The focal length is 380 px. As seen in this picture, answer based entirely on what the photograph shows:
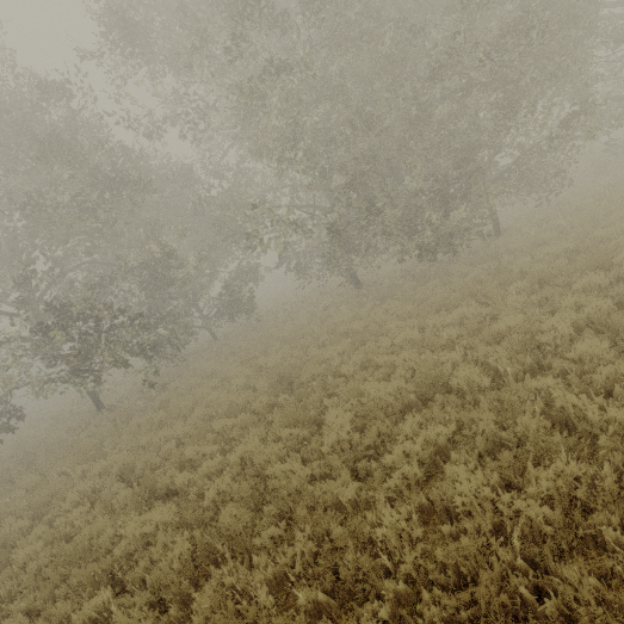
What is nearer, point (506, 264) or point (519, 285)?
point (519, 285)

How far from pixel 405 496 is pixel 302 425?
3.25 m

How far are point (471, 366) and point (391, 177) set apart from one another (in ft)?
37.0

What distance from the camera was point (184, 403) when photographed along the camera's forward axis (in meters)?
12.6

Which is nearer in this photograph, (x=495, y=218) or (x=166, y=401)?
(x=166, y=401)

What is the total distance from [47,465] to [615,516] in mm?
16608

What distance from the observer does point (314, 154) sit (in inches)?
547

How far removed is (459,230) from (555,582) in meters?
13.9

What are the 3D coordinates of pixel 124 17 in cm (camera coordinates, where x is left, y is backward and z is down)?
(615, -1310, -961)

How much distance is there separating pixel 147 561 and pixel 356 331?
9.00 m

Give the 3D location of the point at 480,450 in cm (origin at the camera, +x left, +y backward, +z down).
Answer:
(-226, -505, 187)

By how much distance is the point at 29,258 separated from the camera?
54.0 feet

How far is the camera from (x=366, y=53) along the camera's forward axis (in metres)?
14.0

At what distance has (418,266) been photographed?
18.8 meters

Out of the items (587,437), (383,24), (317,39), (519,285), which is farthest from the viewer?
(317,39)

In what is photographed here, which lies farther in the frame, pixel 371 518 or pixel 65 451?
pixel 65 451

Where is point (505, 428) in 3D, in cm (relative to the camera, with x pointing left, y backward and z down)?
(-277, -540, 169)

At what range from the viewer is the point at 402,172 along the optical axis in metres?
17.2

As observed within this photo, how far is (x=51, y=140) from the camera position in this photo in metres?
13.6

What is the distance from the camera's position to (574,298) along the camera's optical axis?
7568 mm

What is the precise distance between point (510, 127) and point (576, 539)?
1488 centimetres

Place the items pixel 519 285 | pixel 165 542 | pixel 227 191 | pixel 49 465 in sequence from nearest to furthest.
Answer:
pixel 165 542
pixel 519 285
pixel 49 465
pixel 227 191

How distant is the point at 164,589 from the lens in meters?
4.52
